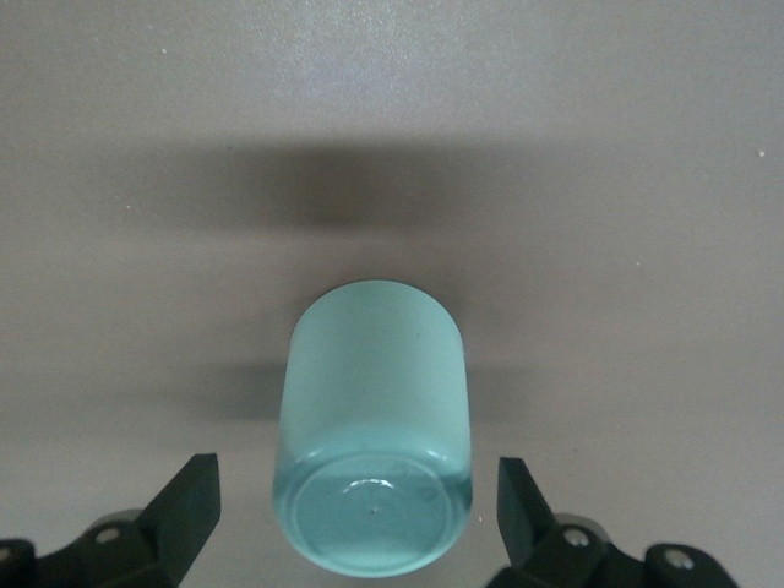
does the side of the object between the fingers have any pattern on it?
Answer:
no, it's a plain solid colour with no pattern.
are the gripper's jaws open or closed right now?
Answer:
open
how do i move the hand so it points straight at the pale green cup at 373,447, left/right and up/down
Answer:
right by 0.5 cm / up by 2.6 cm
how far away is the pale green cup at 373,447 from the camera in this shot
Answer:
12.0 cm
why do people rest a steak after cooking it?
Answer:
resting lets the juices settle so less runs out when you cut it.
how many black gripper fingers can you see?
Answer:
two of them
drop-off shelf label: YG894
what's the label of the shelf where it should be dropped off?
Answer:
shelf YG894
